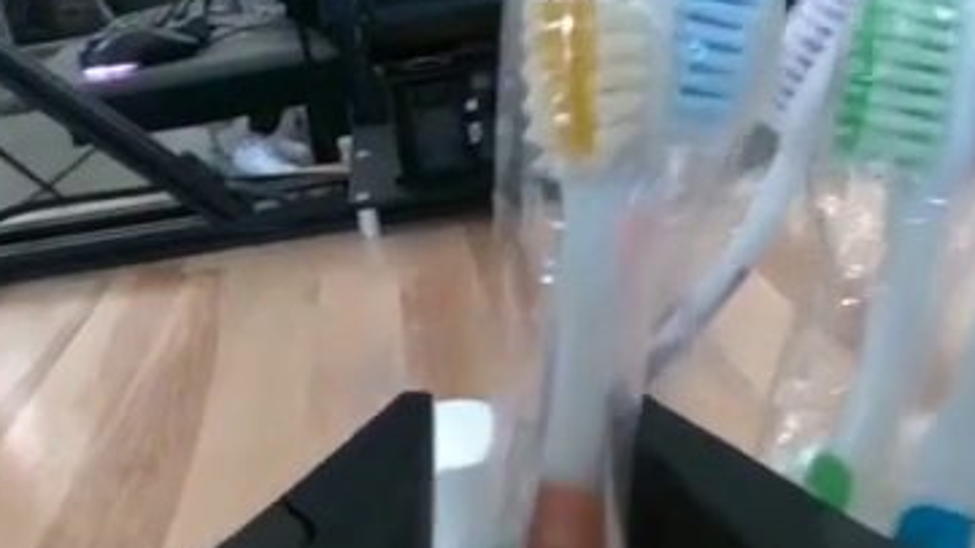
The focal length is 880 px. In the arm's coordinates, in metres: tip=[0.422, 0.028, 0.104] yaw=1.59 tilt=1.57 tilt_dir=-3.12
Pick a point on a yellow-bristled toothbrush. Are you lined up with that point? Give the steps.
Yellow-bristled toothbrush: pixel (582, 60)
Spot straight below the gripper: below the picture
Error right in the picture ≈ 0.010 m
Error up in the picture ≈ -0.008 m, ignoring height (the point only appears above the landing spot because of the viewpoint)
Picture right, in the arm's axes = (cos(yaw), sin(yaw)) = (cos(1.59), sin(1.59)) = (-0.019, 1.000)
Picture up, in the arm's axes = (-sin(yaw), cos(yaw)) = (-1.000, -0.019)
Move = error right * picture right + error up * picture up = 0.010 * (-0.019, 1.000) + (-0.008) * (-1.000, -0.019) = (0.008, 0.010) m
Target = tip + move = (0.422, 0.028) + (0.008, 0.010) = (0.430, 0.038) m
Distance to move = sqrt(0.008^2 + 0.010^2) = 0.013 m
Lined up (within 0.02 m)? 0.013 < 0.02, so yes
